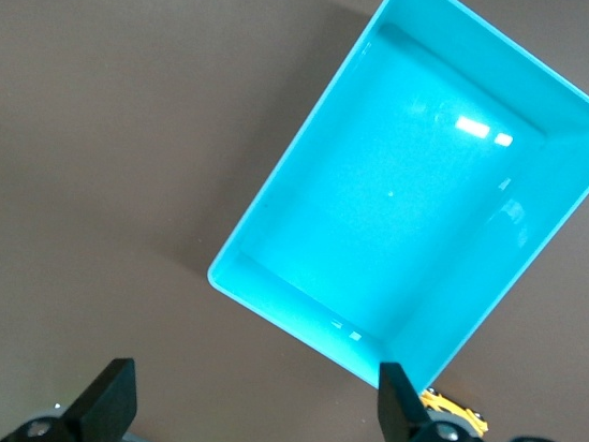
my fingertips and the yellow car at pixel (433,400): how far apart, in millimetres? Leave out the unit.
413

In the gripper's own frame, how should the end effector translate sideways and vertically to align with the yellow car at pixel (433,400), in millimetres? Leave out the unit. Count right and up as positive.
190, -196

